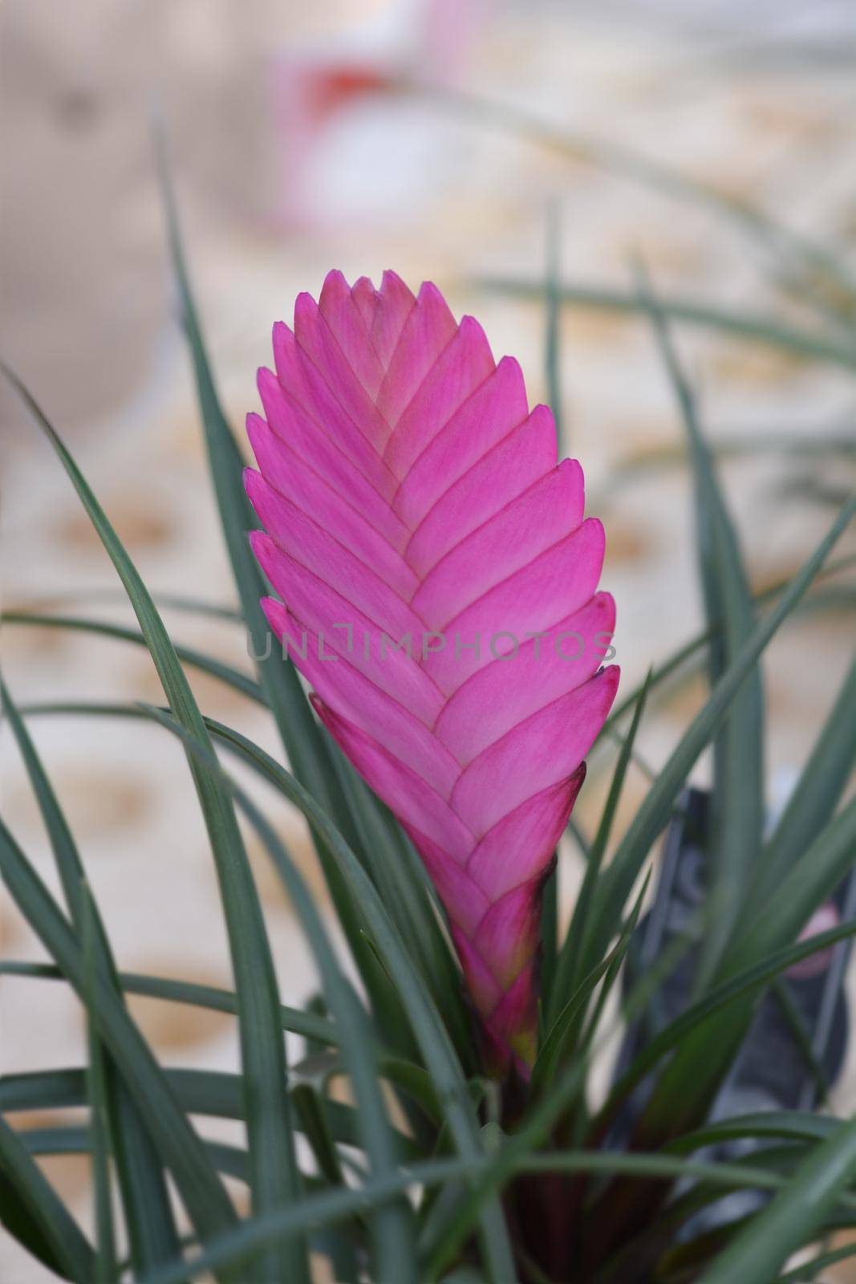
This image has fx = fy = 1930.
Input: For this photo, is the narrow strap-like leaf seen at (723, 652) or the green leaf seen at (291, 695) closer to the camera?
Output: the green leaf
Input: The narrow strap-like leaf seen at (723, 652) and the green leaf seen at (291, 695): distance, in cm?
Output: 11.8 cm
